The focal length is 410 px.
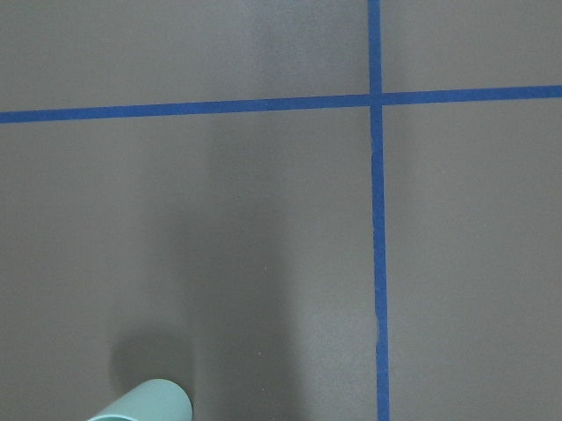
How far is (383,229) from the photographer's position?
33.9 cm

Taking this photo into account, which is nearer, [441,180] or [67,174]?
[441,180]

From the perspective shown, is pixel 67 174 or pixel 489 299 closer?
pixel 489 299

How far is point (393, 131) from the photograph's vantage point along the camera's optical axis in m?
0.337

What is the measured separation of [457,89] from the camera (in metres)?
0.332

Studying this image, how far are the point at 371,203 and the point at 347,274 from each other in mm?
63

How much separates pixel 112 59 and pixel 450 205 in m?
0.316

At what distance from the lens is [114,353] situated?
35.9 cm

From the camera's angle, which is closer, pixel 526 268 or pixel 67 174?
pixel 526 268

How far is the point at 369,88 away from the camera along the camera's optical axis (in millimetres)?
338

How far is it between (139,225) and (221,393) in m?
0.163

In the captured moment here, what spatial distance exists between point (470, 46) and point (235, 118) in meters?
0.202

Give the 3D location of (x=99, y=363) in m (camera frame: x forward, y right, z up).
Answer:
(0.361, -0.162, -0.138)

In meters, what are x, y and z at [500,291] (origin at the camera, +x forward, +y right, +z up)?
(0.332, 0.181, -0.068)

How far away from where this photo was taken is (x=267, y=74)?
1.130ft

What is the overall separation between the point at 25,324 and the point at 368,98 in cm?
36.4

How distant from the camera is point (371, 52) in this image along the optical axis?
1.106 ft

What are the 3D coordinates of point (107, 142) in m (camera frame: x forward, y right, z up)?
(0.357, -0.153, 0.059)

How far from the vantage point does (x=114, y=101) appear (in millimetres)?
356

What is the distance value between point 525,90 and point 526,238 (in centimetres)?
12.0

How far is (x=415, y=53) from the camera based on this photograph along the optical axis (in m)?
0.334
